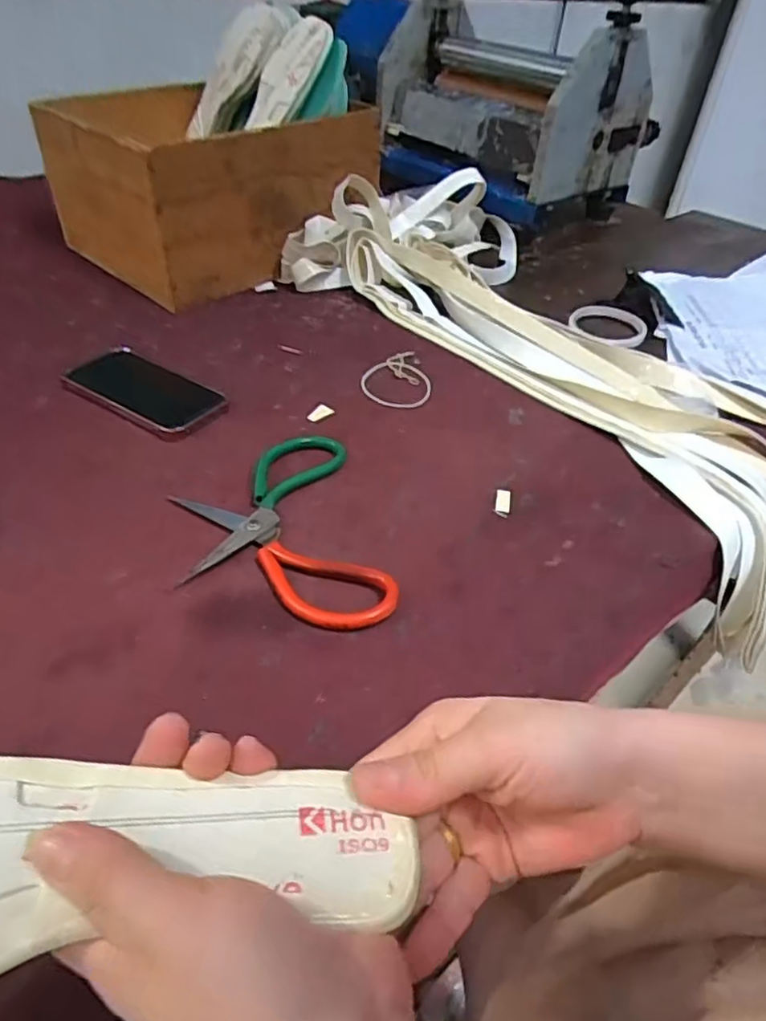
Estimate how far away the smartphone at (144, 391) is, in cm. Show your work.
Edge pixels: (62, 379), (226, 405)
True span across the line of sight ~ 15.4 cm
Span in pixels = sqrt((226 - 62)**2 + (405 - 379)**2) = 166 px
Focal length ~ 640 px
Depth = focal length * true span / span in pixels = 640 * 15.4 / 166 = 59.4 cm
